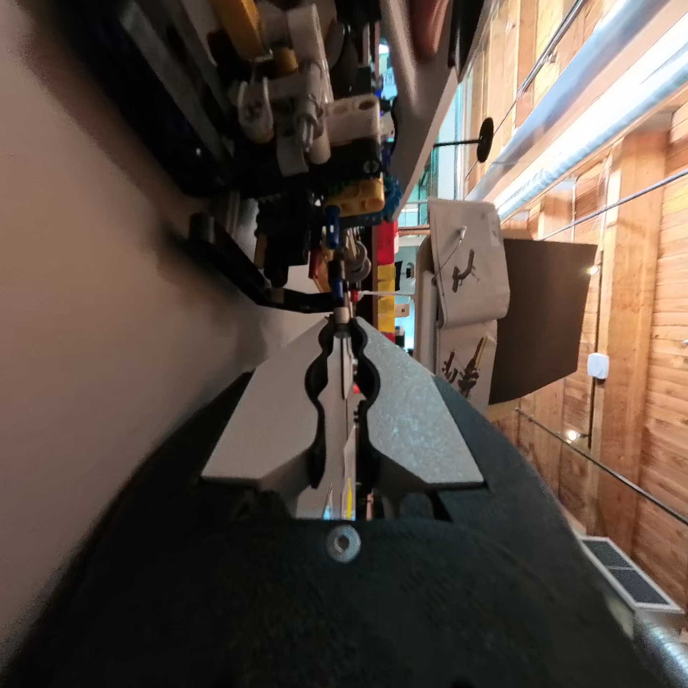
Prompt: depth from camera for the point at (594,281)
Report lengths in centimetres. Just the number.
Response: 362.2

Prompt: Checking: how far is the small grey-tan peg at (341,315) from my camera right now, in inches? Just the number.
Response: 5.1

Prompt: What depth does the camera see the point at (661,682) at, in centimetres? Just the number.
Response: 186.8

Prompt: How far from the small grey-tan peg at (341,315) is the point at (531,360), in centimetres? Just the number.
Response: 55.3

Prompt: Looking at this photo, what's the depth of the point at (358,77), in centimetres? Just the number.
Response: 13.2

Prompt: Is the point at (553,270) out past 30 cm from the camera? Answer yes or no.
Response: yes

